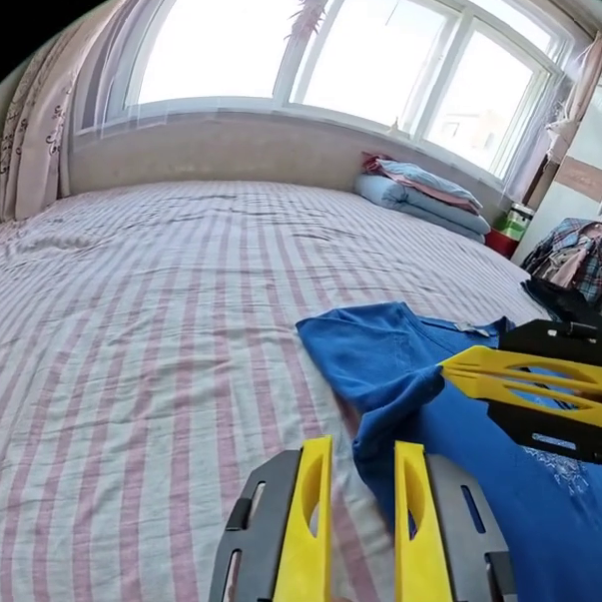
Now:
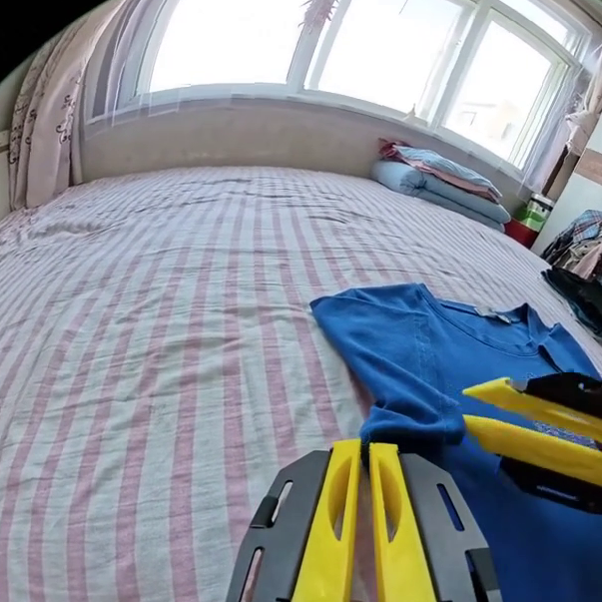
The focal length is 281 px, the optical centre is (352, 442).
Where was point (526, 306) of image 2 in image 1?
[505, 319]
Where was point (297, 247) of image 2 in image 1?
[282, 266]
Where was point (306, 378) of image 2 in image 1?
[294, 399]
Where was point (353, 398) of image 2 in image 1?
[339, 417]
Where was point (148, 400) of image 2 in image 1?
[144, 423]
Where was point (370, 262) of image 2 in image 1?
[353, 280]
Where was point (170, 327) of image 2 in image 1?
[161, 350]
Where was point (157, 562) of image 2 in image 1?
[160, 577]
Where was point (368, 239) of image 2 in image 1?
[351, 256]
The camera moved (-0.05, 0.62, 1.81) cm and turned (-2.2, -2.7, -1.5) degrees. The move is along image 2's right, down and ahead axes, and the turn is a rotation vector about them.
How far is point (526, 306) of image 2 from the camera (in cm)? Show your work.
Match in image 1: (505, 319)
Lens distortion: too large to triangulate
Estimated depth: about 51.5 cm
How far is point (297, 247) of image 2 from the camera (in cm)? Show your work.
Match in image 1: (282, 266)
Lens distortion: too large to triangulate
Estimated depth: about 46.9 cm
